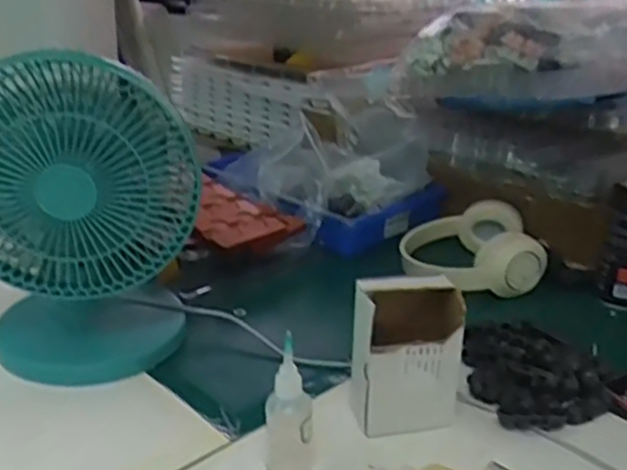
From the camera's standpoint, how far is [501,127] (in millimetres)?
1057

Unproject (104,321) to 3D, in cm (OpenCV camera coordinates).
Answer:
(-23.8, 9.9, 79.2)

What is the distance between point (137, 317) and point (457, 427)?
382 mm

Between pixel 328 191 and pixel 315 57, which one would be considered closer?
pixel 328 191

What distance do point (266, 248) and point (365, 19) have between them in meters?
0.60

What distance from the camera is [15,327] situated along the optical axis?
2.488 ft

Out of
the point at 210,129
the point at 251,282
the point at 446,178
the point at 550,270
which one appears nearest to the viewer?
the point at 251,282

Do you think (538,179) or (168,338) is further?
(538,179)

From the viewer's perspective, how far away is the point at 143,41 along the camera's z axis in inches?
91.26

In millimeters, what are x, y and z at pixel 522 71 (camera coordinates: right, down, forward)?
(291, -228, 967)

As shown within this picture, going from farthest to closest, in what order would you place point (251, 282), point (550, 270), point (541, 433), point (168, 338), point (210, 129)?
point (210, 129) > point (550, 270) > point (251, 282) > point (168, 338) > point (541, 433)

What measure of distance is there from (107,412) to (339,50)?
0.86 m

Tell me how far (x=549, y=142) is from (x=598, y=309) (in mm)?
278

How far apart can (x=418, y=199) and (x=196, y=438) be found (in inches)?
24.39

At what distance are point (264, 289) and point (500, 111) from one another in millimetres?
447

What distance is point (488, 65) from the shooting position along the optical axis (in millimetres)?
1013

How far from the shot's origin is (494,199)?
1024 millimetres

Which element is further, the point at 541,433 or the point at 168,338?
the point at 168,338

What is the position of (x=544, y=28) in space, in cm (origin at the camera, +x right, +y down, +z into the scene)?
(32.6, -29.1, 98.1)

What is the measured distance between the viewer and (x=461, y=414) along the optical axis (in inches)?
25.63

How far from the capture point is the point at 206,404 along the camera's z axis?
66.5 cm

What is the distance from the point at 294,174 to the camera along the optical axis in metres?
1.16

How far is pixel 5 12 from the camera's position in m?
1.79
